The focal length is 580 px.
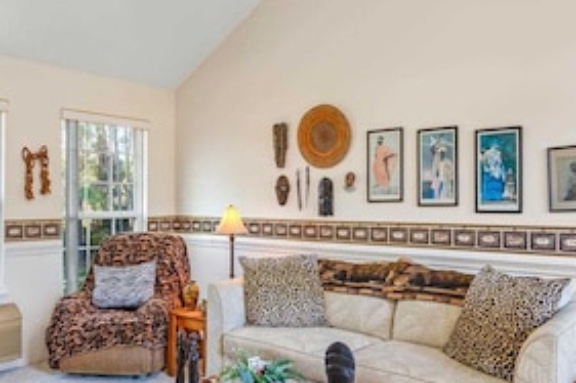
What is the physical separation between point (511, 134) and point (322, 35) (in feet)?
5.49

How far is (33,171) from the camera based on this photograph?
15.0 feet

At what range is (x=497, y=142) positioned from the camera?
3.72 m

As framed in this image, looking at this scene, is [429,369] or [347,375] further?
[429,369]

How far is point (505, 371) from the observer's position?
282cm

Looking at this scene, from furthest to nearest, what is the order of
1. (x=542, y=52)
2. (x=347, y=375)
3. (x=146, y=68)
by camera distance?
(x=146, y=68), (x=542, y=52), (x=347, y=375)

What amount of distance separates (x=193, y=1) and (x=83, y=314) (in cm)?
263

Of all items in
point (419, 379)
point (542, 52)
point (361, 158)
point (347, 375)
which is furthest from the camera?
point (361, 158)

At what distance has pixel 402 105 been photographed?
414 centimetres

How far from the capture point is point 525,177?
3.62m

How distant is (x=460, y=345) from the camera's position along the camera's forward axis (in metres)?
3.10

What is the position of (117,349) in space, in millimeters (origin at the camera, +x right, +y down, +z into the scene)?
(-1240, 1143, 4093)

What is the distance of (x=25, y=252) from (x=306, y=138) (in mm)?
2444

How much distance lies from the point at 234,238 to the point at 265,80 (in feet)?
4.54

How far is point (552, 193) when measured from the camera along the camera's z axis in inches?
139

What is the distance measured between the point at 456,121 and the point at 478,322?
1.42m

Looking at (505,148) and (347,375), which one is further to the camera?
(505,148)

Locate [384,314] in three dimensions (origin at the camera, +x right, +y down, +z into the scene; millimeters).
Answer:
(601, 785, 3736)

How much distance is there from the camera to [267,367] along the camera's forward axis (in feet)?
8.25

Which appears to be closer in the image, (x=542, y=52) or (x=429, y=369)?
(x=429, y=369)

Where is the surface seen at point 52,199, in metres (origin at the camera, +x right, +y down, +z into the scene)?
(-1.99, 0.07, 4.71)

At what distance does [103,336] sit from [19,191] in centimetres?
138

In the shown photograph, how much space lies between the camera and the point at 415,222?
4.08 meters
